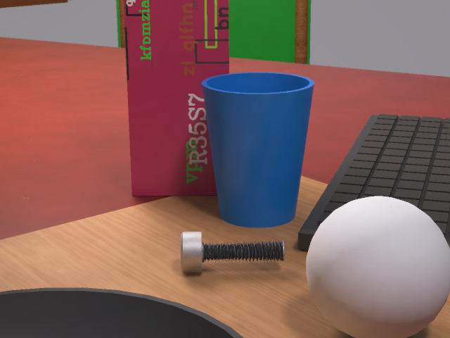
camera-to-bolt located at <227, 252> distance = 0.469 metres
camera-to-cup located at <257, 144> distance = 0.518 metres
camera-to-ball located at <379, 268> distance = 0.363 metres
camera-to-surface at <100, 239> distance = 0.525 metres
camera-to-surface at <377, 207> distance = 0.379 metres
